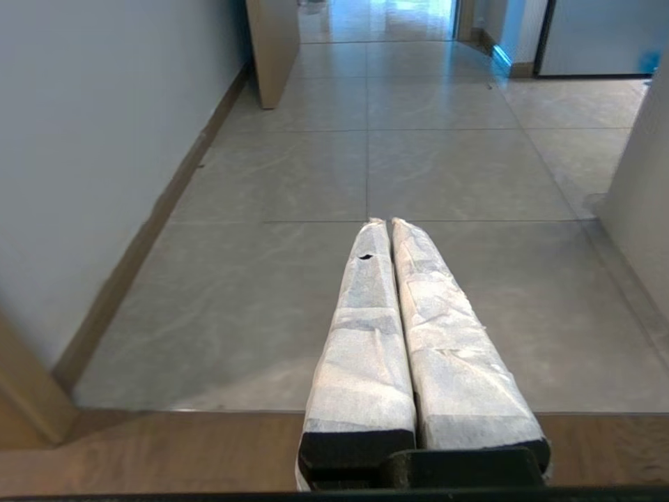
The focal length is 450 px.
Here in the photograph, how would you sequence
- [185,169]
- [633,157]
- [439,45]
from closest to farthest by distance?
1. [633,157]
2. [185,169]
3. [439,45]

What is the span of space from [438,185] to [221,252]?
0.714 metres

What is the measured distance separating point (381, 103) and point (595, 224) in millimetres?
1082

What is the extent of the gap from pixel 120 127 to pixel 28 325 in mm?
533

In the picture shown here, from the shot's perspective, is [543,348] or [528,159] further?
[528,159]

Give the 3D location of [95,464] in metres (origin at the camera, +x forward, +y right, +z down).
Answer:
(0.800, -0.419, 0.374)

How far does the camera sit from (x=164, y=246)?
50.21 inches

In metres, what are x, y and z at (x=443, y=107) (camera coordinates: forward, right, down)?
(1.955, 0.471, -0.621)

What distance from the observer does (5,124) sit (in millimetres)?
766

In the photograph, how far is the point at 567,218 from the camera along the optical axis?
129.7 cm

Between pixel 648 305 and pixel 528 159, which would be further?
pixel 528 159

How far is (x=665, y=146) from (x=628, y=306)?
366mm

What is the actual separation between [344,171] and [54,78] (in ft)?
2.904

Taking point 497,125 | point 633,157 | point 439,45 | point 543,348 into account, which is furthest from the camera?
point 439,45

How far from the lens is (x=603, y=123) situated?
1.766 metres

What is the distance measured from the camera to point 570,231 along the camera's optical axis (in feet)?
4.103

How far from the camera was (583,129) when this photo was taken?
5.678 ft

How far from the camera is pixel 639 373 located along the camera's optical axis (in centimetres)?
88.6

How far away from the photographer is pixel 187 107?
1.572 metres

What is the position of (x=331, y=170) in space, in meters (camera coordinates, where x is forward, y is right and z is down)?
(1.566, -0.011, -0.276)

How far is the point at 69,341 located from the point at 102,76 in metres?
0.593

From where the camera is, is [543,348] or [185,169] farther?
[185,169]

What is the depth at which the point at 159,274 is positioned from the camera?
1187 millimetres
